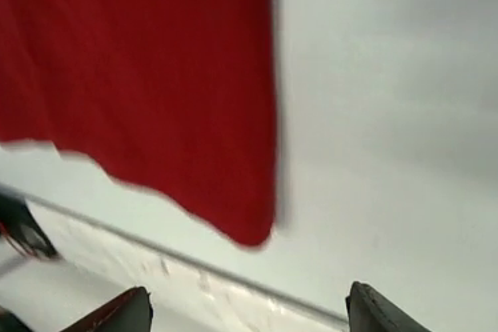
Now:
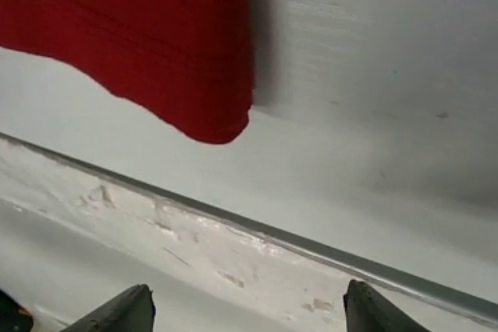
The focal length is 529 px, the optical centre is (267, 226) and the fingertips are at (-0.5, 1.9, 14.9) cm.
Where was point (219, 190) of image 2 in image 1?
[248, 270]
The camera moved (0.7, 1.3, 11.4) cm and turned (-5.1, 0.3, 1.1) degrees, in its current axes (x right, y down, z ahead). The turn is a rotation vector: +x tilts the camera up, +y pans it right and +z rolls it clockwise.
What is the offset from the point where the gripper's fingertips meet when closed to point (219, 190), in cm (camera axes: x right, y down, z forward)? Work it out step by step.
In image 1: (248, 270)
Lens distortion: small
Corrected for the turn = (248, 270) rotated by (5.1, -0.3, -1.1) degrees = (246, 223)
Disparity in y = 223 - 190 = 33 px
Pixels from centre = 223 - 226 = -3 px
Depth = (focal length × move down - pixels from centre × move ahead) / disparity = (529 × 1.3 - (-3) × 11.4) / 33 = (687.7 - (-34.2)) / 33 = 721.9 / 33 = 21.9 cm
Right of the camera = (x - centre x) × depth / focal length = (219 - 267) × 21.9 / 529 = -2.0 cm
Down from the camera = (y - centre y) × depth / focal length = (190 - 226) × 21.9 / 529 = -1.5 cm
Offset = (right, down, depth) - fingertips = (-2.0, -1.5, 21.9) - (-0.5, 1.9, 14.9) = (-1.5, -3.4, 7.0) cm
Would closing now pinch that exact spot? no
